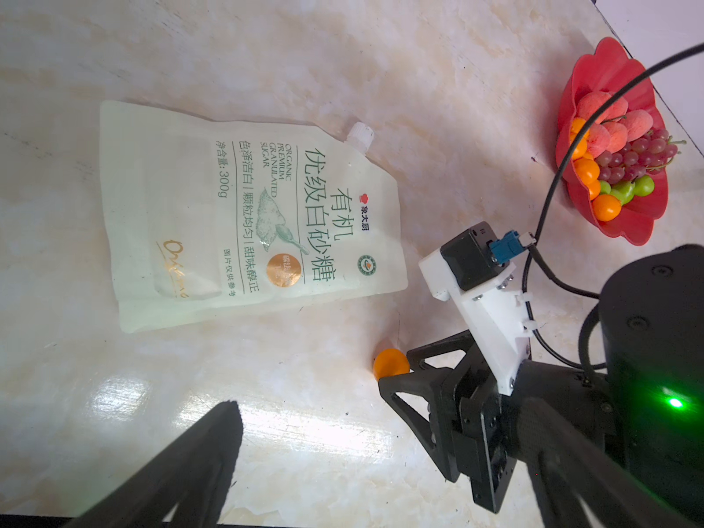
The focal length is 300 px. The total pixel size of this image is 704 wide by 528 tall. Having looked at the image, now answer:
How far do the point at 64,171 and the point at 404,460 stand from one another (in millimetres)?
333

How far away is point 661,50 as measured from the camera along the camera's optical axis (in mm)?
463

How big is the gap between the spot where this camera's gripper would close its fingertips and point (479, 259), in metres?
0.111

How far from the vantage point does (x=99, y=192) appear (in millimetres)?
201

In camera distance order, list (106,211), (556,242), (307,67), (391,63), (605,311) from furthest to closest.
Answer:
(556,242)
(391,63)
(307,67)
(106,211)
(605,311)

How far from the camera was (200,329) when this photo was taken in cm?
22.3

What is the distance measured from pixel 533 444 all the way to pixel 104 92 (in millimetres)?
288

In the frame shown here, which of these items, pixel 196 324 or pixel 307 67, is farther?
pixel 307 67

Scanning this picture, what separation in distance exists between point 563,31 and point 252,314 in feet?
1.753

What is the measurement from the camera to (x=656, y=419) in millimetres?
101

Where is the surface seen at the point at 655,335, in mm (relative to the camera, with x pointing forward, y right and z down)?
(95, 106, 23)

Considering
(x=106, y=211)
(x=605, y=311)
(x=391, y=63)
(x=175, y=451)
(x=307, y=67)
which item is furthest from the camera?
(x=391, y=63)

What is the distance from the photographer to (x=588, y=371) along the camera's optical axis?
15.0 centimetres

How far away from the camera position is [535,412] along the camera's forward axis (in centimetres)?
8.4

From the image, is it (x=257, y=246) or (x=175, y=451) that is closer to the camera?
(x=175, y=451)

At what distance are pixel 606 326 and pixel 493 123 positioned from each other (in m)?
0.296

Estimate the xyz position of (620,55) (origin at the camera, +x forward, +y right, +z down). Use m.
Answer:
(0.351, 0.360, -0.261)

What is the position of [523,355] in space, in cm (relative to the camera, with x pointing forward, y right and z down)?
(18.6, 11.3, 5.6)

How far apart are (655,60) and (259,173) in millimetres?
740

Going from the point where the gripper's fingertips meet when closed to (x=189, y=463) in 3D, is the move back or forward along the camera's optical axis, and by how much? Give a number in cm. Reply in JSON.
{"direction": "back", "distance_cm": 1.7}

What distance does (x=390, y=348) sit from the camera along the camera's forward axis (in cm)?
26.1

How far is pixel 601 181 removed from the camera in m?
0.372

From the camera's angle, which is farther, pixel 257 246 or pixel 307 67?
pixel 307 67

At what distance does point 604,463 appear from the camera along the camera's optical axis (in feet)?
0.204

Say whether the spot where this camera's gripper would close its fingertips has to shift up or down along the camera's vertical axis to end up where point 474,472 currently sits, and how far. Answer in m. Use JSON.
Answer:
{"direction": "down", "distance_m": 0.063}

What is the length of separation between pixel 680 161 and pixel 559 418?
0.772 meters

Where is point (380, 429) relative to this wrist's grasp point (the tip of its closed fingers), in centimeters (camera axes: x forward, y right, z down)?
(17.9, 2.0, 9.4)
